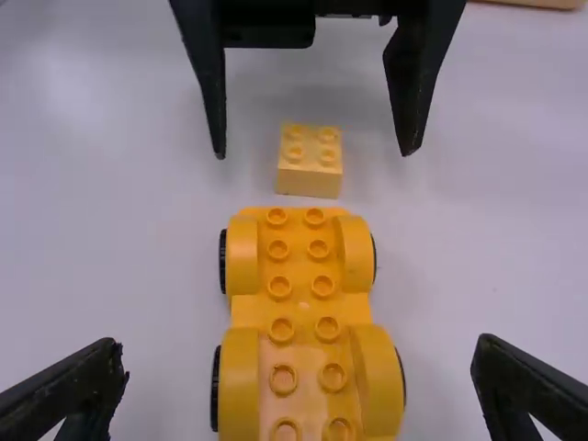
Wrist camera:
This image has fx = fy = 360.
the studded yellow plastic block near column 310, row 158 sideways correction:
Right: 0.7 cm.
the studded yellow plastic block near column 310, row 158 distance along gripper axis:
10.7 cm.
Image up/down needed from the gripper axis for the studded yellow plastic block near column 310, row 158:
Up.
